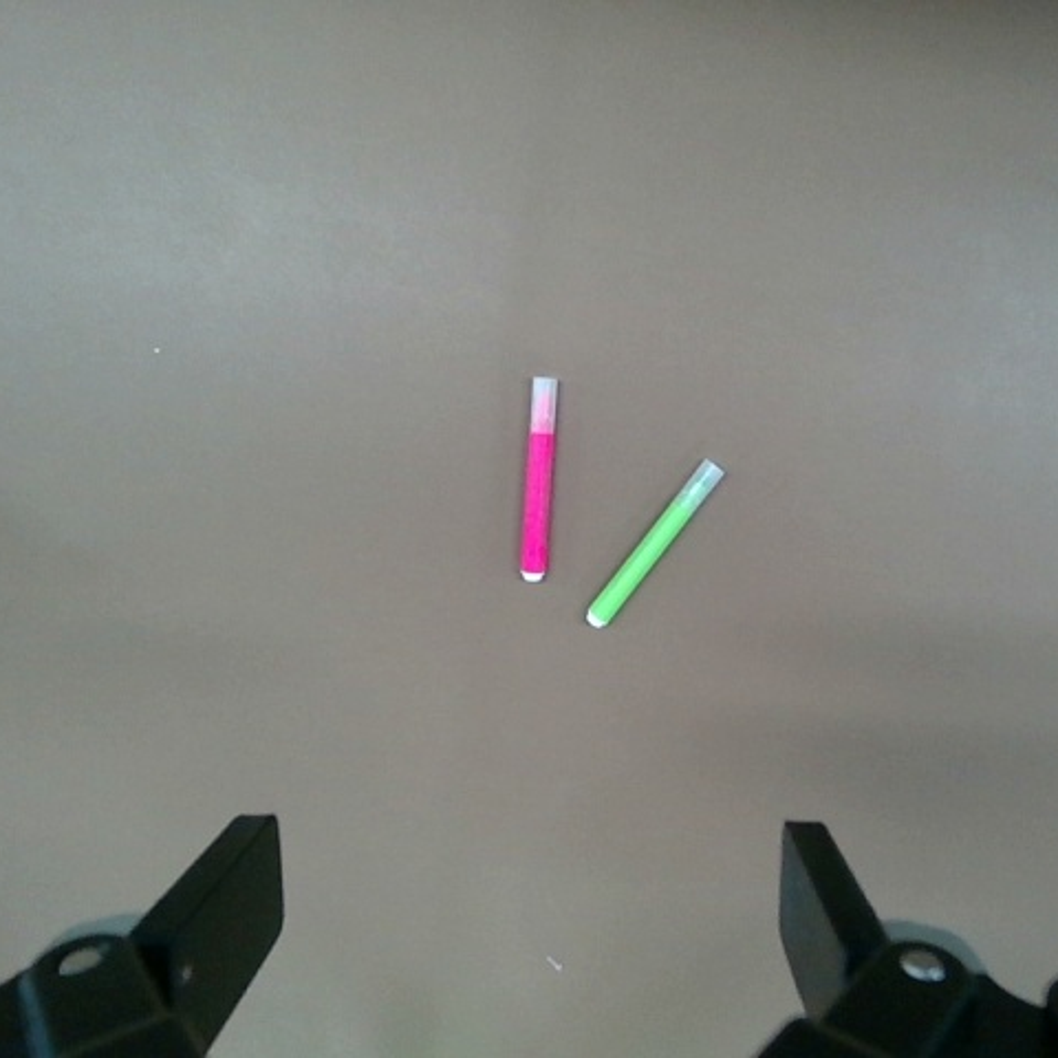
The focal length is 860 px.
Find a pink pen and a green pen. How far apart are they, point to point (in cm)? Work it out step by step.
Pink pen: pixel (543, 386), depth ≈ 54.8 cm
Green pen: pixel (695, 490), depth ≈ 55.3 cm
Offset across the image ≈ 11.8 cm
Depth offset = 55.3 - 54.8 = 0.5 cm
Total distance = √(offset across the image² + depth offset²) = √(11.8² + 0.5²) = 11.8 cm
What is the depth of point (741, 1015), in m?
0.624
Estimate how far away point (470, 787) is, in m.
0.597
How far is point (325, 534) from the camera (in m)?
0.571
